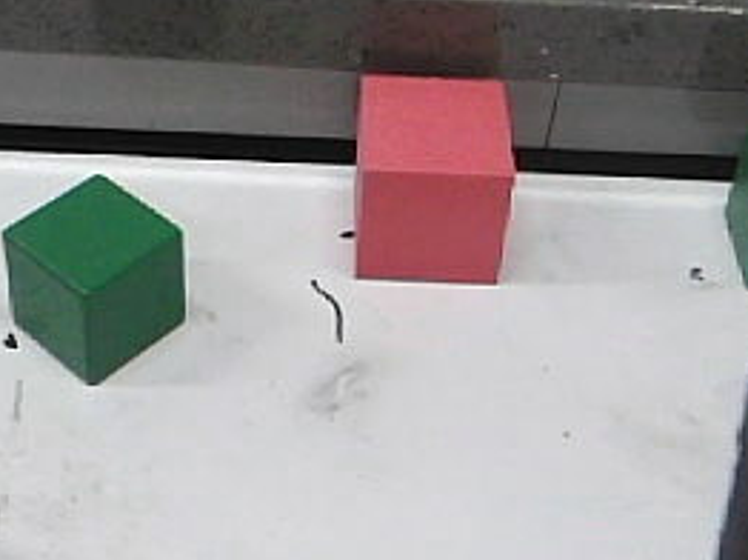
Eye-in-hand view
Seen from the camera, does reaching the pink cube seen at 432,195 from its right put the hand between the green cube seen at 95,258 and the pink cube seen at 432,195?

No

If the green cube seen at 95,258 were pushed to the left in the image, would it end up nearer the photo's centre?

No

